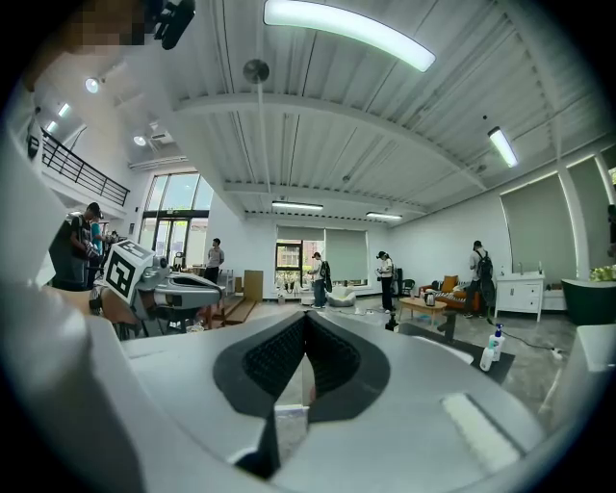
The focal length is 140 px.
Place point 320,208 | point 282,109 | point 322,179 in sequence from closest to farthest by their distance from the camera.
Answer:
point 282,109
point 322,179
point 320,208

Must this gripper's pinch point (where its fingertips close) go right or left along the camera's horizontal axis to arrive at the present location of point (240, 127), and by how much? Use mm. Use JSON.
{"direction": "left", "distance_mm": 877}

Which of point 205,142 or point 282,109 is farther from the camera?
point 205,142

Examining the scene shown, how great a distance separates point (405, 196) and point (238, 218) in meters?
5.10

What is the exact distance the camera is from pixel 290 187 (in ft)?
10.00

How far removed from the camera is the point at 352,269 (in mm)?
5248

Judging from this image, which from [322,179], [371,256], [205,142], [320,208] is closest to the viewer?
[205,142]

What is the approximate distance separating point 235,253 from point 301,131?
4093 mm

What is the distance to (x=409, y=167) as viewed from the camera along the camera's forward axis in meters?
2.15

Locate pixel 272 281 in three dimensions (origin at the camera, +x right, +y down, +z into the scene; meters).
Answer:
(-1.153, 1.314, 4.593)

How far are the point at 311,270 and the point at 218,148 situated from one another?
431.0 centimetres

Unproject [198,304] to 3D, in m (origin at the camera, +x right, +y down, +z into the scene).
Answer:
(-0.172, 0.100, 0.188)

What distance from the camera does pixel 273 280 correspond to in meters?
4.60

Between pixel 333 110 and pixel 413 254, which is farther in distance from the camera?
pixel 413 254

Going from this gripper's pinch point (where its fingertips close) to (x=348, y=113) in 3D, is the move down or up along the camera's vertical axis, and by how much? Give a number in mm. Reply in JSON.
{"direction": "up", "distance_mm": 1404}

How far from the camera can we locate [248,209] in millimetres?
4435

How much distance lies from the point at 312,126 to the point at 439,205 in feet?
13.34

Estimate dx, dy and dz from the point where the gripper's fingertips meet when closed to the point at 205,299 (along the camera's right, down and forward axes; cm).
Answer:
(-15.7, 4.0, 8.9)

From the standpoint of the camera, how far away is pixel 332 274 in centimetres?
510.1

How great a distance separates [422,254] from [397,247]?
1.17 metres

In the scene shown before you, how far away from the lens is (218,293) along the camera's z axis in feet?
0.69

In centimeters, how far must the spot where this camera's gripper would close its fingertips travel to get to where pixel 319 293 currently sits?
400.3

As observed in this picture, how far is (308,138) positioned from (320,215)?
10.859 feet

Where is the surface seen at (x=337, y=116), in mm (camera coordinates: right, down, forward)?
(299, -1280, 1221)

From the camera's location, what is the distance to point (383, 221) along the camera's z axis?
5.57 m

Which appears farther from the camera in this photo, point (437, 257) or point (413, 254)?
point (413, 254)

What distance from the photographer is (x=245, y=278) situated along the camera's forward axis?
4.38 m
